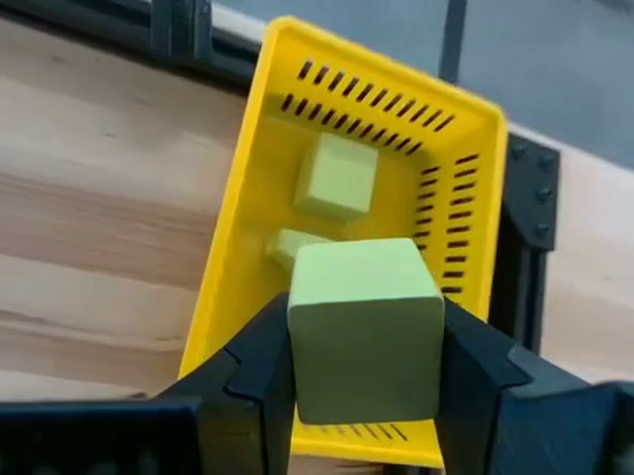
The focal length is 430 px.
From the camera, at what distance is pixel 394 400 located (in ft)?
0.288

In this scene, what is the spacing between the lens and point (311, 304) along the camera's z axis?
0.081 m

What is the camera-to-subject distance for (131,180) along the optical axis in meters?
0.193

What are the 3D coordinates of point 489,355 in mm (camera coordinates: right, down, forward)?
(29, 20, 71)

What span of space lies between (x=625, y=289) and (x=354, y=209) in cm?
22.6

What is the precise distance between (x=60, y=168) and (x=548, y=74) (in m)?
1.763

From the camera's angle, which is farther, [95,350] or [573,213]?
[573,213]

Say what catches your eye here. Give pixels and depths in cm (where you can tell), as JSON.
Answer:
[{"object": "light green block", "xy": [359, 297], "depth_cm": 8.2}, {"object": "yellow tray", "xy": [230, 251]}]

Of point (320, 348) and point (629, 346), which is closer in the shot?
point (320, 348)

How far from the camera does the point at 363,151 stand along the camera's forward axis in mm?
196

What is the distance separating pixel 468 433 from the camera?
0.072 m

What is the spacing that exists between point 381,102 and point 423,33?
134.3cm

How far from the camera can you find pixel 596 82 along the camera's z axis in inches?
64.64

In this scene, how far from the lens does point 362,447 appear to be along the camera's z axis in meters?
0.154

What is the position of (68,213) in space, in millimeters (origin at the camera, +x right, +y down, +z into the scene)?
(-108, -11, 183)

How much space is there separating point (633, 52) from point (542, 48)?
52.7 centimetres

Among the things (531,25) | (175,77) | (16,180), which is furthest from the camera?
(531,25)

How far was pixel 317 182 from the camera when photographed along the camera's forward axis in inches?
7.32
